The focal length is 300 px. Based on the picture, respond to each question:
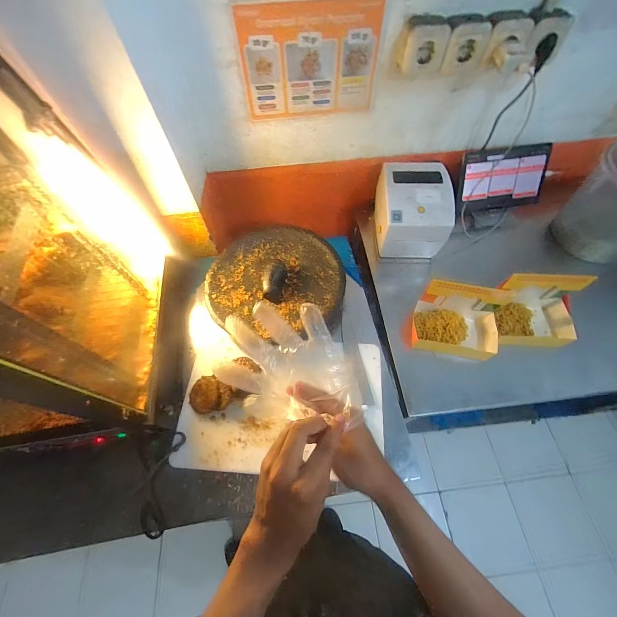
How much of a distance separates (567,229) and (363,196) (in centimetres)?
59.2

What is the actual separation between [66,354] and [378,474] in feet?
1.467

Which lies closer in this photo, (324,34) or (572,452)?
(324,34)

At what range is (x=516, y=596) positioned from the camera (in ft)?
4.021

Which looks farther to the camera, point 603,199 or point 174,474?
point 603,199

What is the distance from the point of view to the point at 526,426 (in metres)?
1.363

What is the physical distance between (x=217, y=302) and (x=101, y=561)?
1.260 m

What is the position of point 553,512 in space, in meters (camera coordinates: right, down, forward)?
(1.187, 0.992, 1.455)

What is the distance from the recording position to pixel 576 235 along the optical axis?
0.830 meters

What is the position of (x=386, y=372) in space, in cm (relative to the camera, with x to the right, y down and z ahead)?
(18.5, 15.1, 71.2)

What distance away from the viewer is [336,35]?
590 mm

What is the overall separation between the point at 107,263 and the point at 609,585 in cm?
214.8

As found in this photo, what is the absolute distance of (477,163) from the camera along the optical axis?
0.817m

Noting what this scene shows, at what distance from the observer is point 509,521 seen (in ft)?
4.098

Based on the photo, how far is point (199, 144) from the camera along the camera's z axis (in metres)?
0.773

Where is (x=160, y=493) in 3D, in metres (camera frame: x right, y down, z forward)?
(-0.303, 0.377, 0.610)

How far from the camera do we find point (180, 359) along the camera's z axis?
723 mm

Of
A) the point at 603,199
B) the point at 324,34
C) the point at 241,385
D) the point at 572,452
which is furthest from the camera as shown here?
the point at 572,452

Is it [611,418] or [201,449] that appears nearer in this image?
[201,449]

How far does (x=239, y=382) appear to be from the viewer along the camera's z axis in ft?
1.373

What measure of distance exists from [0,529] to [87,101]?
0.809m

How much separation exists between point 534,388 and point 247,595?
73.3 cm

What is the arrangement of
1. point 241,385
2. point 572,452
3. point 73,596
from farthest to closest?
point 572,452, point 73,596, point 241,385
